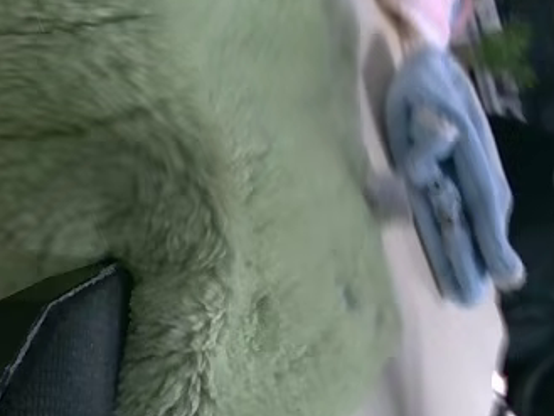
Query: What's the difference between how far the point at <475, 187> is and how far the point at <122, 300> is from the camera?
Result: 12.7 in
Query: For this image, is the towel @ <155, 189> less than 5 in away from the camera? True or false?
Result: true
Query: Estimate depth: the point at <482, 234>.
Result: 16.7 in
Query: Can you measure the point at <303, 221> to the towel @ <155, 189>?
Result: 1.8 in
Query: Estimate the camera's range to the point at <12, 202>.
Result: 3.6 in
Query: Quick sanity check: the point at <164, 312> more than 5.5 in out from the camera? True or false?
Result: false
Query: What's the camera depth reading for the point at <303, 221>?
Result: 5.2 in
